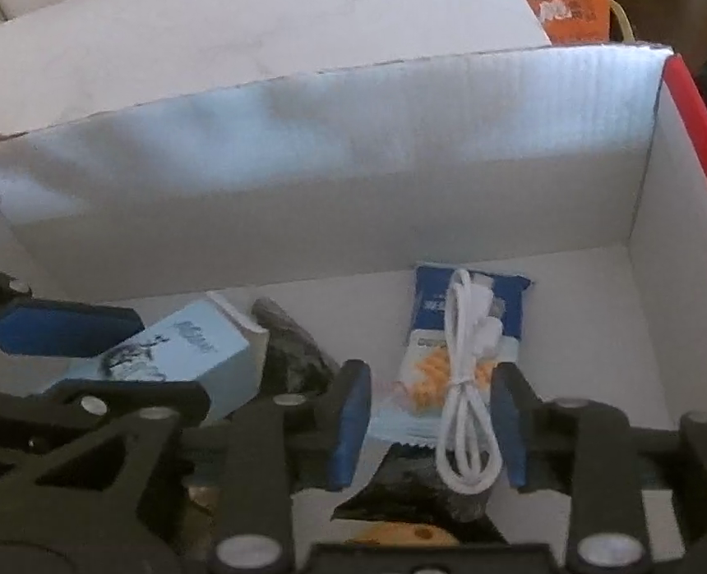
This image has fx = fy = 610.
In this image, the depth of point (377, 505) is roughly 18.4cm.
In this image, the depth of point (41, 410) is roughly 12.4cm.
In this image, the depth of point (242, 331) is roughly 20.6cm.
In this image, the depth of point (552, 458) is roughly 9.5cm.
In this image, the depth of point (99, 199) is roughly 23.4cm.
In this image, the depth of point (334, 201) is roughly 23.5cm.
